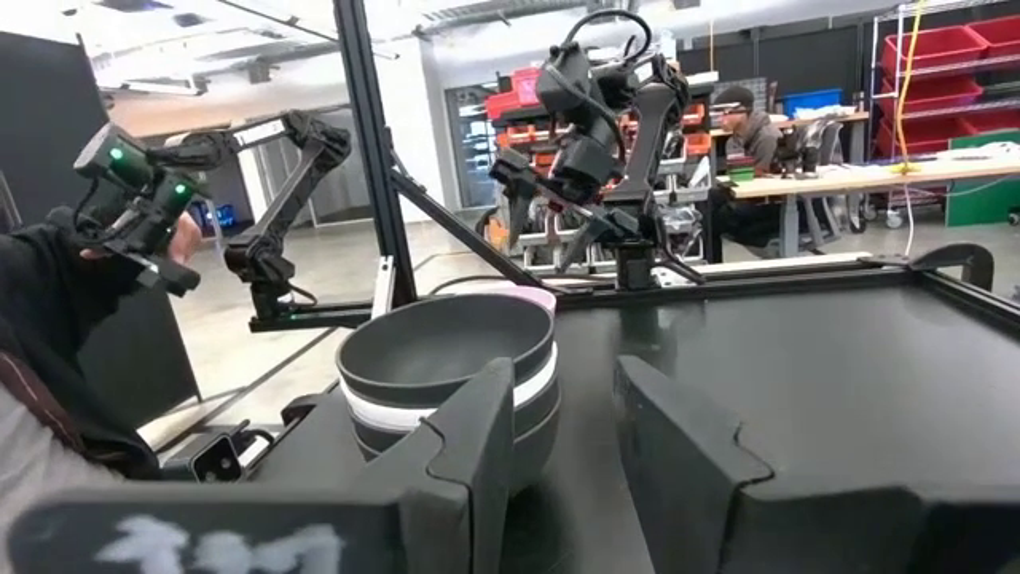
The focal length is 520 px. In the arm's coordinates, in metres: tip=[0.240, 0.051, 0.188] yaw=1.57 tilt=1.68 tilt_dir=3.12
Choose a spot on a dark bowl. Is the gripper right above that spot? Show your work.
Dark bowl: pixel (416, 351)
Going straight down, the gripper lands: below the image
Gap right in the image ~ -0.100 m
Gap up in the image ~ 0.294 m
Image right, in the arm's axes = (cos(yaw), sin(yaw)) = (cos(1.57), sin(1.57)) = (0.001, 1.000)
Image up, in the arm's axes = (-sin(yaw), cos(yaw)) = (-1.000, 0.001)
Move = gap right * image right + gap up * image up = -0.100 * (0.001, 1.000) + 0.294 * (-1.000, 0.001) = (-0.294, -0.100) m
Target = tip + move = (0.240, 0.051) + (-0.294, -0.100) = (-0.054, -0.049) m
Distance to move = sqrt((-0.294)**2 + (-0.100)**2) = 0.311 m
Lined up (within 0.02 m)? 0.311 >= 0.02, so no
